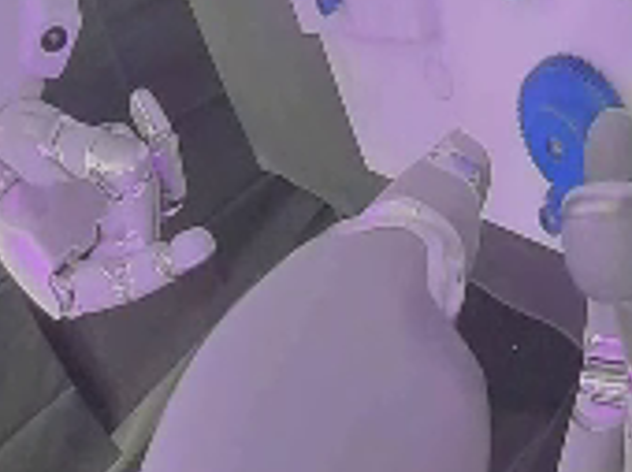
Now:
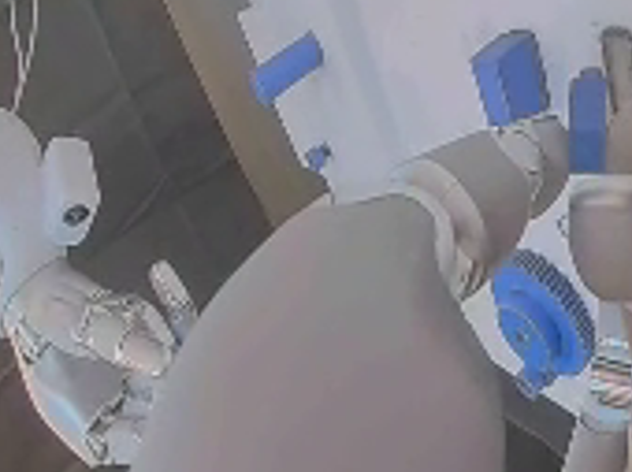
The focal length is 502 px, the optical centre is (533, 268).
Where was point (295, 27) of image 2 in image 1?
out of view
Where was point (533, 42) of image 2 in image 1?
out of view
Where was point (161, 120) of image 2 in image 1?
[139, 54]
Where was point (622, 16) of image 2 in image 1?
out of view
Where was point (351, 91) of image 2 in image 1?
out of view
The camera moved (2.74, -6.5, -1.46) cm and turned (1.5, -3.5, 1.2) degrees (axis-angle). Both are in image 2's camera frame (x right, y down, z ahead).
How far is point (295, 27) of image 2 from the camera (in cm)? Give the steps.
In image 1: out of view, so can't triangulate
Depth ≈ 25.3 cm
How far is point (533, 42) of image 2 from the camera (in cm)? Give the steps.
In image 1: out of view, so can't triangulate
Depth ≈ 14.6 cm
